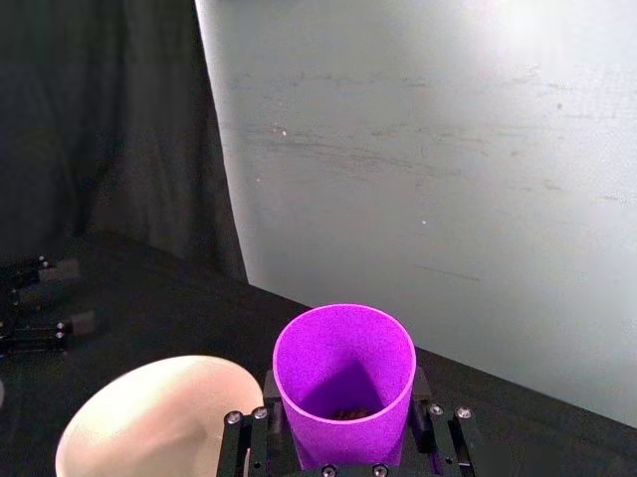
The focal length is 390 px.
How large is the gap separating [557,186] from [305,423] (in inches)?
23.19

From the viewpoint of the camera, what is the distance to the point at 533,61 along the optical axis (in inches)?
21.31

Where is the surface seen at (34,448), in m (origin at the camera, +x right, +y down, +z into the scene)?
(-0.266, 0.197, 0.365)

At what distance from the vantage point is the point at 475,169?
2.083 feet

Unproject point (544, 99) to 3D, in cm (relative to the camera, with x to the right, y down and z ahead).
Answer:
(32.1, -19.7, 54.9)

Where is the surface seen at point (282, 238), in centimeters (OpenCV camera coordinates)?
(-8.5, -0.3, 94.2)

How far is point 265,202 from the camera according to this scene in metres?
0.935

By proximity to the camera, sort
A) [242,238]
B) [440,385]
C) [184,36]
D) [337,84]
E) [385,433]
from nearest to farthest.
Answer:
[385,433], [440,385], [337,84], [184,36], [242,238]

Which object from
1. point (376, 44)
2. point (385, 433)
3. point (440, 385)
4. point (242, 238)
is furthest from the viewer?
point (242, 238)

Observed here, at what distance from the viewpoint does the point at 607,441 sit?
33.6cm

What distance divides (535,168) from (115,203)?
0.814 meters

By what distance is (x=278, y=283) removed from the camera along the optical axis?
101.1 centimetres

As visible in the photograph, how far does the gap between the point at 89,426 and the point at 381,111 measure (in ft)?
2.024

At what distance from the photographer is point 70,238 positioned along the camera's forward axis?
0.793 meters

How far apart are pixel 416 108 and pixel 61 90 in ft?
2.139

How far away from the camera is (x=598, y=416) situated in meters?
0.358

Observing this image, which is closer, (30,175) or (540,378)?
(540,378)

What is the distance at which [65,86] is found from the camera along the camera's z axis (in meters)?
0.727

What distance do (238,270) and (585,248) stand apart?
67.9 centimetres

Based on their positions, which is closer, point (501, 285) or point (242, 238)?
point (501, 285)

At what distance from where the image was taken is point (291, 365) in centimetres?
15.6

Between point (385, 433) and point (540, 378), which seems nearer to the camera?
point (385, 433)

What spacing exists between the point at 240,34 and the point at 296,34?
0.484 feet
